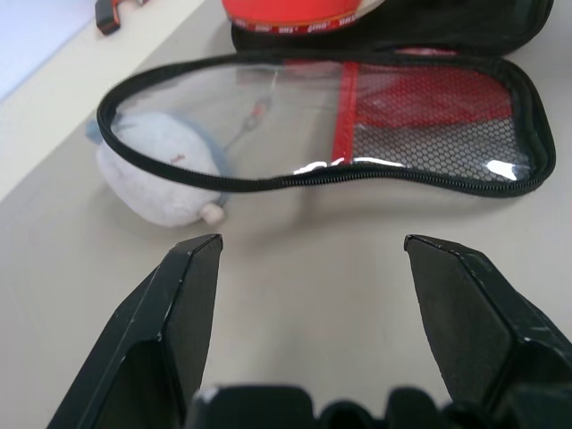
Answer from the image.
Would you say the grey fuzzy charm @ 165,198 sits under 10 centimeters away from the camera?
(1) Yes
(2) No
2
